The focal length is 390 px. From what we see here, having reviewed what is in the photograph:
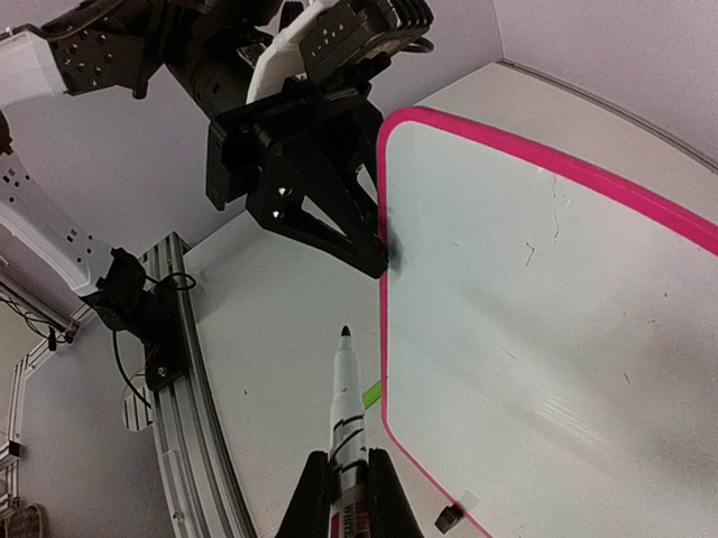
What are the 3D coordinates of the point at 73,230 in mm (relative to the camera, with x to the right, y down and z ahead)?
(-319, -46, 364)

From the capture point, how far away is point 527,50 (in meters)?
0.616

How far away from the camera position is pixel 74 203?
0.522m

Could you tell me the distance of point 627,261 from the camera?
3.60 inches

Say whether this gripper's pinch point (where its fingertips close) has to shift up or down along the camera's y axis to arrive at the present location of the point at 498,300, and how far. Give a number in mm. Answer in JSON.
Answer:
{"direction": "up", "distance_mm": 39}

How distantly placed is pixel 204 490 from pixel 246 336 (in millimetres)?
201

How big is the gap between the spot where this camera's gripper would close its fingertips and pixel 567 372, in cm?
8.8

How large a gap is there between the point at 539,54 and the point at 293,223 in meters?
0.670

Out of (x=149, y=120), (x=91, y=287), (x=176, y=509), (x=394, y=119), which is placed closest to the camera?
(x=394, y=119)

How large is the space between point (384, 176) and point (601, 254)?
0.335ft

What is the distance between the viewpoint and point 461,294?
0.165 m

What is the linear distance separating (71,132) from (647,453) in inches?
27.42

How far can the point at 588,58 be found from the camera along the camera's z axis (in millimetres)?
494

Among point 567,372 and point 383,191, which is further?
point 383,191

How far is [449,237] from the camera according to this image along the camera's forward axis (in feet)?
0.509

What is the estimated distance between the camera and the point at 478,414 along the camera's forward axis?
192 millimetres

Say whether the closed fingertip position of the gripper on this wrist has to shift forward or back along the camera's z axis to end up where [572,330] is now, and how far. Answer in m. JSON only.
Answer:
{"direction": "forward", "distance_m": 0.025}

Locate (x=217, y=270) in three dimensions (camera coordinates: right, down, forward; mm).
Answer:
(-210, 1, 584)

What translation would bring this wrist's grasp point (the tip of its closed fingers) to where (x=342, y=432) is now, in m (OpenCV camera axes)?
(-0.005, -0.007, 0.005)

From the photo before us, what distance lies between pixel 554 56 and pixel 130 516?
97.7cm

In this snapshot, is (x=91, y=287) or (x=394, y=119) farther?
(x=91, y=287)

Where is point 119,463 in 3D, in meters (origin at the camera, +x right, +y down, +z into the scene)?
(-0.319, 0.267, 0.421)

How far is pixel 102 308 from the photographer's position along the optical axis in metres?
0.409

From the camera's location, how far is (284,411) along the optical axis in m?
0.397

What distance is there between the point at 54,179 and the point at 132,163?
13.9 centimetres

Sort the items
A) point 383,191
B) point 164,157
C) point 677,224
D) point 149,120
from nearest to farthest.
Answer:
1. point 677,224
2. point 383,191
3. point 149,120
4. point 164,157
